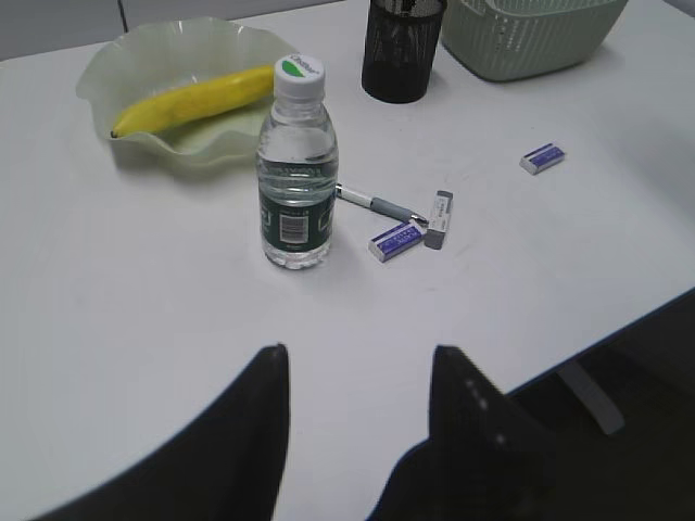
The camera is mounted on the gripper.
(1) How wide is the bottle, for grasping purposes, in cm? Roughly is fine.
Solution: Around 6 cm.
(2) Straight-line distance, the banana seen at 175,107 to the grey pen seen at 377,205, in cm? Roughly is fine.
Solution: Around 21 cm.
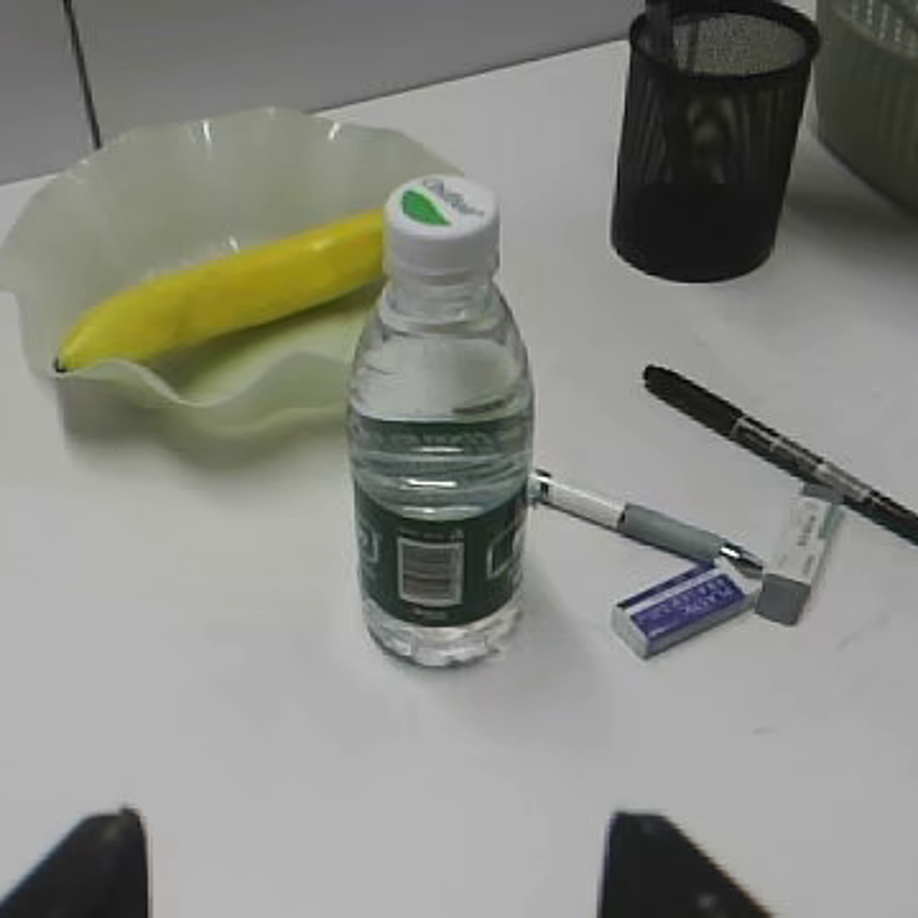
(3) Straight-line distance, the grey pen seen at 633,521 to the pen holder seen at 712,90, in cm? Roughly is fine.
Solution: Around 19 cm.
